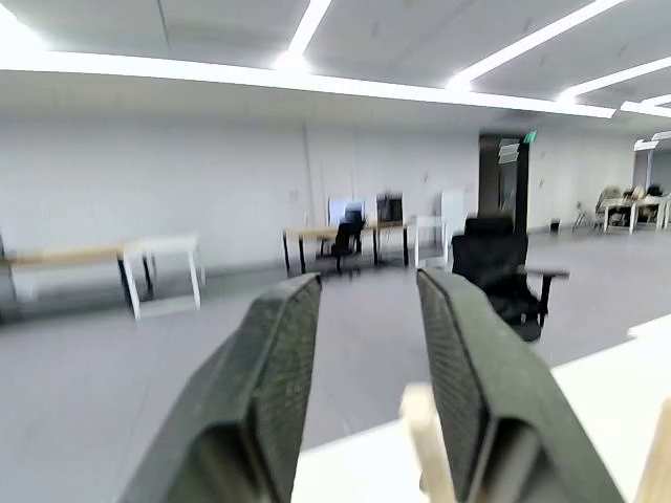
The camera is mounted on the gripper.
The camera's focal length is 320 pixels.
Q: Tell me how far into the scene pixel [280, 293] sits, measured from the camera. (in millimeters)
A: Roughly 74 mm.
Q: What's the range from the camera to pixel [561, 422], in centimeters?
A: Roughly 4.9 cm.
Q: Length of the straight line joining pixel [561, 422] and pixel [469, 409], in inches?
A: Roughly 0.6 in.
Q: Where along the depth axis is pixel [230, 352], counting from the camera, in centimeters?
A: Roughly 6.1 cm.
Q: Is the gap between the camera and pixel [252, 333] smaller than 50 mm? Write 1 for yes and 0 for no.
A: 0
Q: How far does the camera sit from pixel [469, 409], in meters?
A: Roughly 0.058 m.
